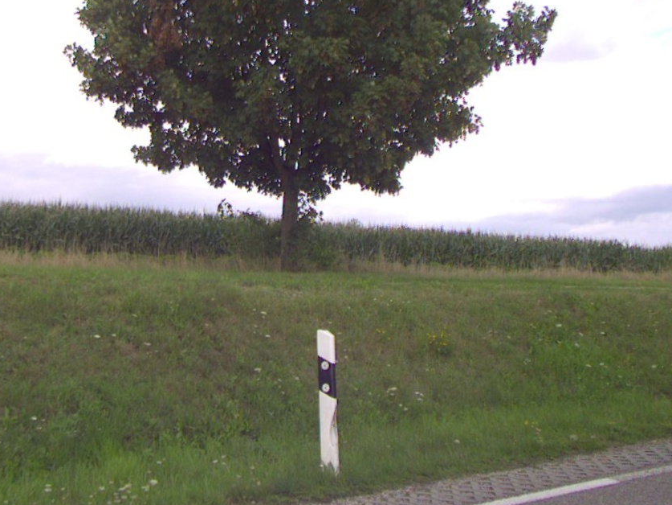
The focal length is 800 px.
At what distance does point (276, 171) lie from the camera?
18364mm

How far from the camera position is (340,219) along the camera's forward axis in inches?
1256

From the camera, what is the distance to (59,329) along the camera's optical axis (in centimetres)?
760

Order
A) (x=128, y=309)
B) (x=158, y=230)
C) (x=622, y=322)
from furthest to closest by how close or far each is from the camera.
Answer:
(x=158, y=230)
(x=622, y=322)
(x=128, y=309)

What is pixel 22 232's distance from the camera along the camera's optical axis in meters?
24.2

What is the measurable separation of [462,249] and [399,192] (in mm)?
12238

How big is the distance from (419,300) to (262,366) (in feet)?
11.4

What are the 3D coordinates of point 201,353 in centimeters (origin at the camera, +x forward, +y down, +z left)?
(816, 101, 140)

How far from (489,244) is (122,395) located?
91.7 feet

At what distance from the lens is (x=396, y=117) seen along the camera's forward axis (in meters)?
17.4

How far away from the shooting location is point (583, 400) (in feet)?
30.0

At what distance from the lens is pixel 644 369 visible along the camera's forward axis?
35.5 feet

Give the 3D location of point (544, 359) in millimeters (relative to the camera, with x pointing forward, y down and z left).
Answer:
(10254, 1255, -2481)

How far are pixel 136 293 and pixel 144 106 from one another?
369 inches

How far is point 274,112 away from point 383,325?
20.8ft

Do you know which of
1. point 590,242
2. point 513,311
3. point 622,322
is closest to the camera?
point 513,311

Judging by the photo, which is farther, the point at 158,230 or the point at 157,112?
the point at 158,230

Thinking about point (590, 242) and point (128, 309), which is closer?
point (128, 309)

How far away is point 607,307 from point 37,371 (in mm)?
8427

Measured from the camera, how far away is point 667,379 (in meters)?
10.9

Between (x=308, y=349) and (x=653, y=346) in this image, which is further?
(x=653, y=346)

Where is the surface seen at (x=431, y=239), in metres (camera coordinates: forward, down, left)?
(32.56, -0.49, -3.63)

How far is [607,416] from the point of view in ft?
26.4
